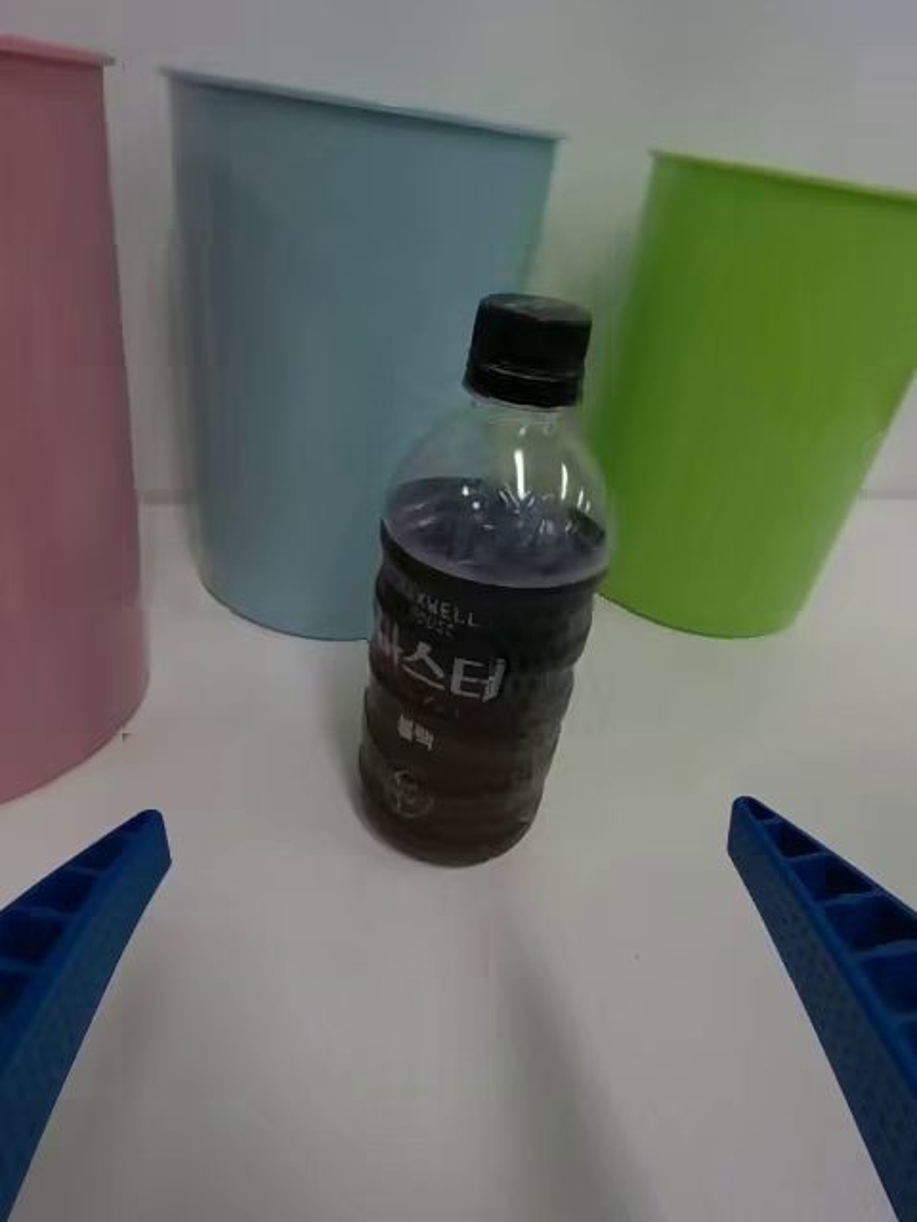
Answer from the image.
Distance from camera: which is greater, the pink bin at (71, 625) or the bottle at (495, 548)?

pink bin

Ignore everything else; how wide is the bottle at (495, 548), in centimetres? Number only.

6.1

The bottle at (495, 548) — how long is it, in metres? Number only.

0.182

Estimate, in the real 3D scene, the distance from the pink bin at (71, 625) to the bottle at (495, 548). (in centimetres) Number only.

15.1

